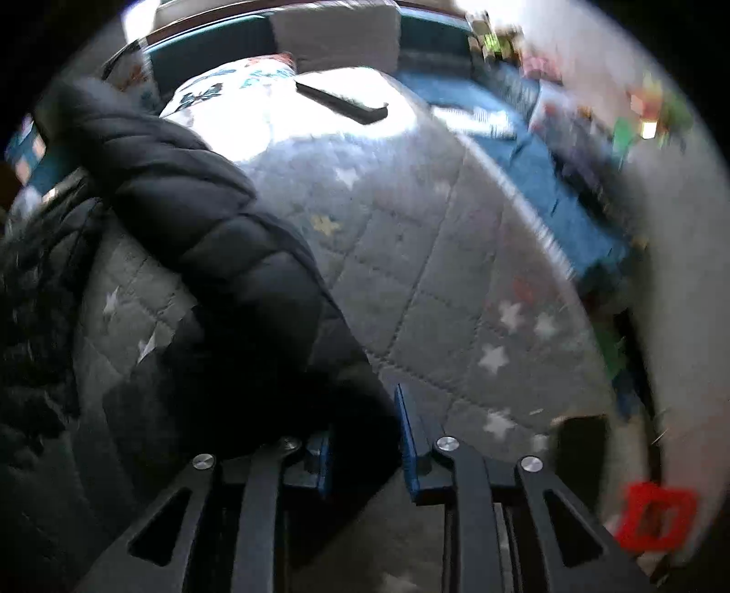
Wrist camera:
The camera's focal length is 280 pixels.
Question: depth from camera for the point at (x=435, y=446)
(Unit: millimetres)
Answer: About 76 millimetres.

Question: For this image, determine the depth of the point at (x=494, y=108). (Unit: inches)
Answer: About 35 inches.

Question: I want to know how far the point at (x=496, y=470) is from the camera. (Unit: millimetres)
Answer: About 66 millimetres.

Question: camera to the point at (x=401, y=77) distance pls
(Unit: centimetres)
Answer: About 97 centimetres.

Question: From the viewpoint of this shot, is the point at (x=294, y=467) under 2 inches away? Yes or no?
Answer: No.

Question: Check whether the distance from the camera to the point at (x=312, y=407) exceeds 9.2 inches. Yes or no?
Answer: No.

